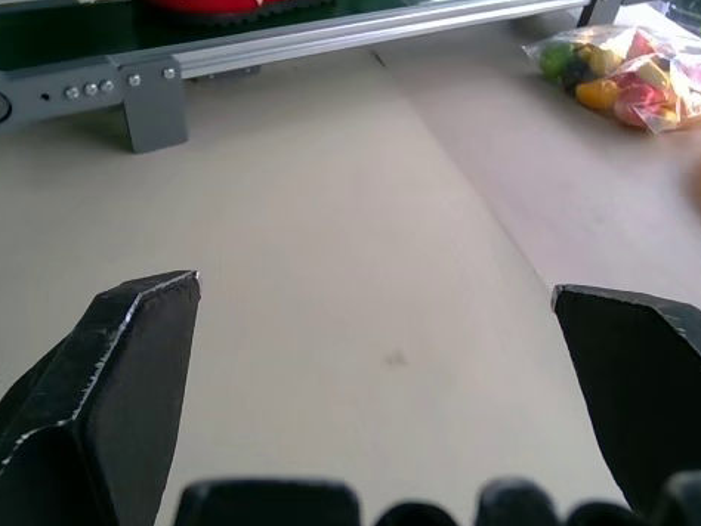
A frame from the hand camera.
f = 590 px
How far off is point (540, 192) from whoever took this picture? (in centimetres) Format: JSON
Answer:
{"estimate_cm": 42.8}
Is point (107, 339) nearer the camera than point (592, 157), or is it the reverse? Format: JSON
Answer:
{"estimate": "point (107, 339)"}
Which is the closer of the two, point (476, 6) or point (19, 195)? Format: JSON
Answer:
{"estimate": "point (19, 195)"}
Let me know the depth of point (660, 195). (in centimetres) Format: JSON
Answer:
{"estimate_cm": 43.9}
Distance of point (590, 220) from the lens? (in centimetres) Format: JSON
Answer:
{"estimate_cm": 41.0}
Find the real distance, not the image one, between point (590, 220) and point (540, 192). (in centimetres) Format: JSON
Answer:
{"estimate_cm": 4.1}
